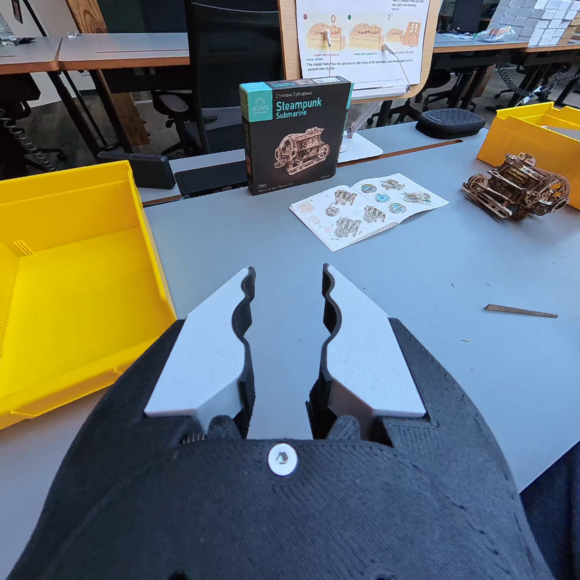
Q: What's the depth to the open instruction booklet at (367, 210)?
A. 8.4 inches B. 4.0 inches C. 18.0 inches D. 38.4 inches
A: C.
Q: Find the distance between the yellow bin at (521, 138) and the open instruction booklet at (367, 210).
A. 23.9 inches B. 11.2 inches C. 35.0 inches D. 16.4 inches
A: D.
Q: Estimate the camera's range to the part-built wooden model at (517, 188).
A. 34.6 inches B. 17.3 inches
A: B.
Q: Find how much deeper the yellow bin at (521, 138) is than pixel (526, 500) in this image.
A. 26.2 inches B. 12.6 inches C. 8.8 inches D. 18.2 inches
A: B.
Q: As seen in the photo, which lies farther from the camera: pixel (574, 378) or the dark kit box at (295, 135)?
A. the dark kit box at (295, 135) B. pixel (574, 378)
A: A.
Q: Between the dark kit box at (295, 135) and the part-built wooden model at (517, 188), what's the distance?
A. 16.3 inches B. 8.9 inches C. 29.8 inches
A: A.
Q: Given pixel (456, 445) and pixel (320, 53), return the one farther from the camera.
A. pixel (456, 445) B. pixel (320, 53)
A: B.
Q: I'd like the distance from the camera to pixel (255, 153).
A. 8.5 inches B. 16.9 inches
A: B.
